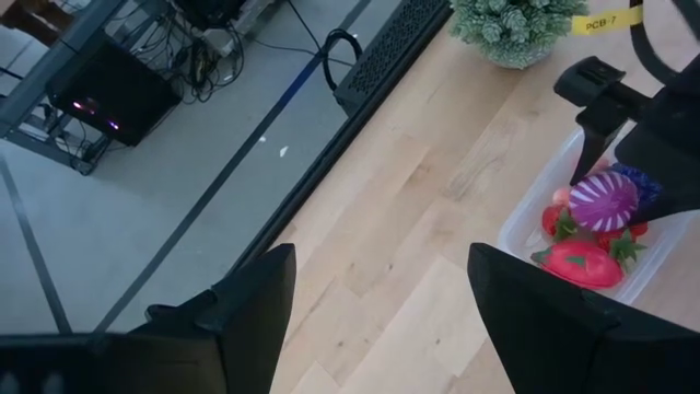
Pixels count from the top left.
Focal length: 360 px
Operator: I need to center on the strawberry at column 558, row 222. Shift left or right?
Robot: Right.
Operator: The green spiky ball sits on which side of the fingers, left or right?
Robot: Right.
Operator: Still short of the strawberry at column 558, row 222 after the jaws advance 10 centimetres straight ahead?
Robot: Yes.
